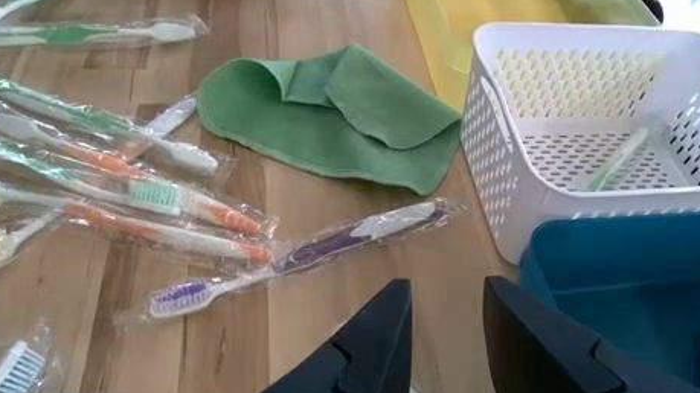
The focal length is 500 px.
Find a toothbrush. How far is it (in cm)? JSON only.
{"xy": [186, 299], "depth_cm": 25.5}
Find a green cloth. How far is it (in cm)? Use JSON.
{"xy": [328, 111], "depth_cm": 36.3}
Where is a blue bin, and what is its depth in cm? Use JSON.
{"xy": [658, 277], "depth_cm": 31.1}
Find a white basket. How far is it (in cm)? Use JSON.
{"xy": [569, 81], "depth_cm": 36.5}
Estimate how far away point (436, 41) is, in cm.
37.9
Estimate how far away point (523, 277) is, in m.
0.257
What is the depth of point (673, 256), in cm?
29.7
